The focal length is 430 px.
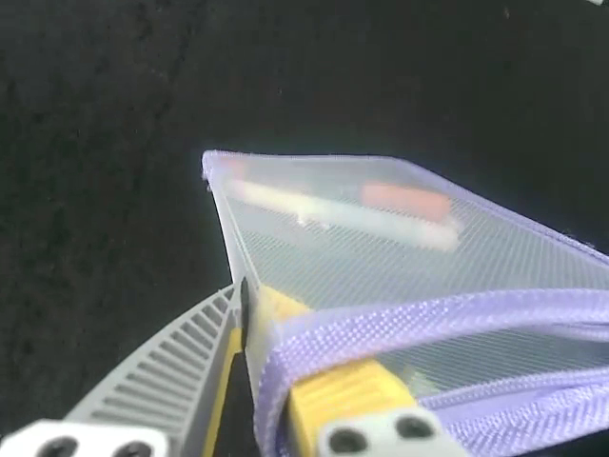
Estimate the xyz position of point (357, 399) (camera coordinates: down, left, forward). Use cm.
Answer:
(3.5, -1.1, 8.7)

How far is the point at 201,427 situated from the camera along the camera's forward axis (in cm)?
9.0

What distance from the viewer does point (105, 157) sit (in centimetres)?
29.3

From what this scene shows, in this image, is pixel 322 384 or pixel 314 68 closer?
pixel 322 384

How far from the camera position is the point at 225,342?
0.113 metres

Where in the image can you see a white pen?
(343, 217)

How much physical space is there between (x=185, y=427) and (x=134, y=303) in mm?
223

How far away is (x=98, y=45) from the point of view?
11.83 inches

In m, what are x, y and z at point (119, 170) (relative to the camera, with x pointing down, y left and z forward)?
(-0.038, 0.125, 0.293)

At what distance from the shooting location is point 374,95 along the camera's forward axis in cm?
32.0

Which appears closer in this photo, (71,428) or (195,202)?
(71,428)

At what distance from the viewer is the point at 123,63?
0.988 ft

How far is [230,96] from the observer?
1.007 ft

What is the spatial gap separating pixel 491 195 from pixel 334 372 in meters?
0.271

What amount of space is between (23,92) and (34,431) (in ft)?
0.955

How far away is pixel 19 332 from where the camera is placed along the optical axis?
275mm

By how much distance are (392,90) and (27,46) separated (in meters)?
0.259
